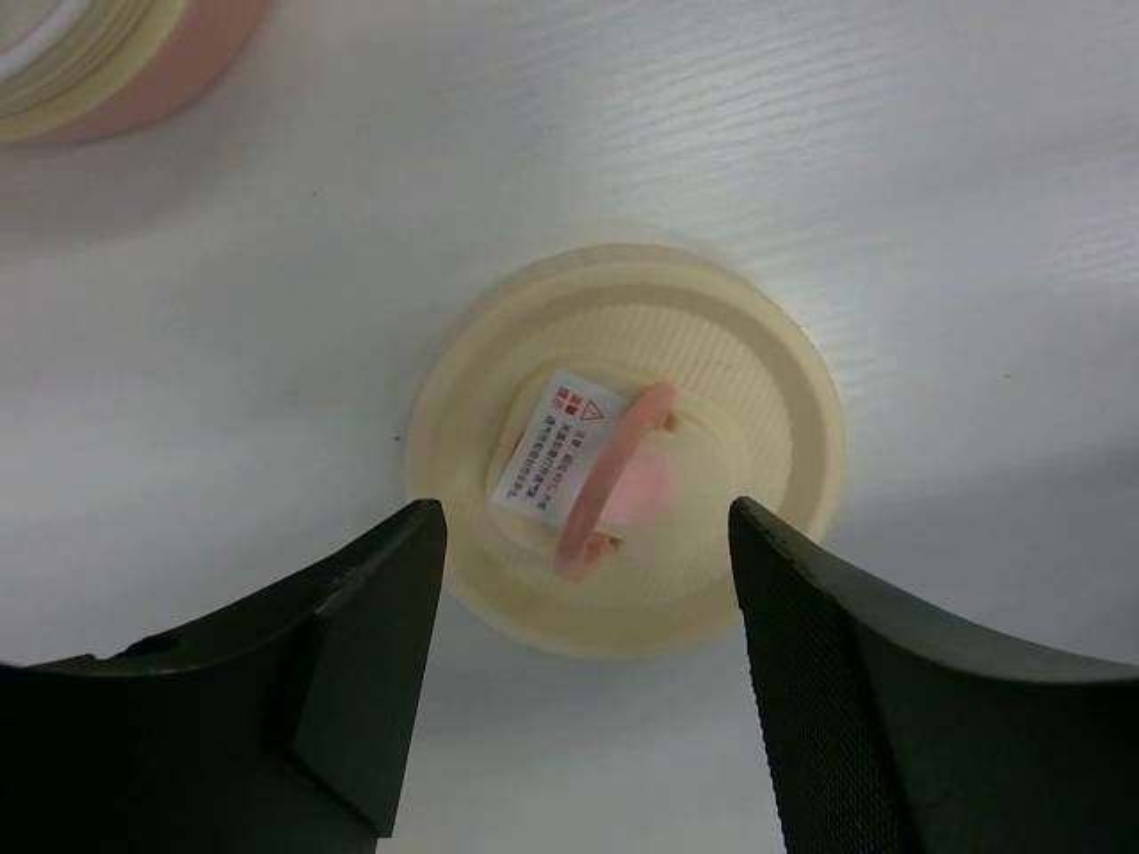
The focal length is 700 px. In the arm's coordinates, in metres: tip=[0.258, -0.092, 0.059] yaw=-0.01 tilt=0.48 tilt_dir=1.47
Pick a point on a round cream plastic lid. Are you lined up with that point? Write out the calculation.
Round cream plastic lid: at (737, 417)
Spot straight below the gripper: (579, 456)
Offset right in the picture ≈ 0.041 m
Offset up in the picture ≈ 0.007 m
Picture right, in the arm's axes = (cos(yaw), sin(yaw)) = (cos(-0.01), sin(-0.01)) = (1.000, -0.010)
Picture up, in the arm's axes = (-sin(yaw), cos(yaw)) = (0.010, 1.000)
Move = offset right * picture right + offset up * picture up = 0.041 * (1.000, -0.010) + 0.007 * (0.010, 1.000) = (0.041, 0.007) m
Target = tip + move = (0.258, -0.092) + (0.041, 0.007) = (0.299, -0.085) m
Distance to move = sqrt(0.041^2 + 0.007^2) = 0.042 m
Lined up (within 0.02 m)? 0.042 >= 0.02, so no
